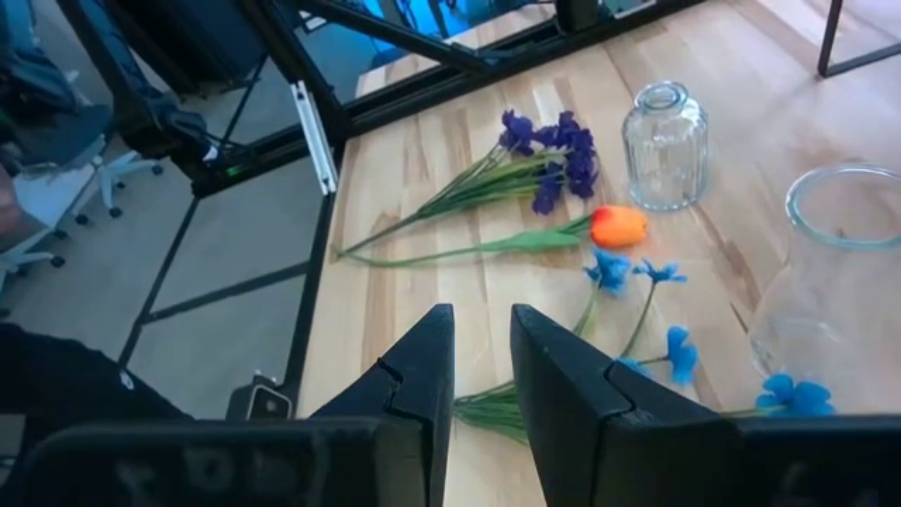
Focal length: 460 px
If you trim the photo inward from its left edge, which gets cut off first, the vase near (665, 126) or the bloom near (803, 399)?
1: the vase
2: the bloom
1
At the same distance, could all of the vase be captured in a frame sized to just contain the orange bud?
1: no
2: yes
1
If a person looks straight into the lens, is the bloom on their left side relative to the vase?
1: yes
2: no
1
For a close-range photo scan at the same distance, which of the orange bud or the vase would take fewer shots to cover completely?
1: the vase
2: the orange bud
2
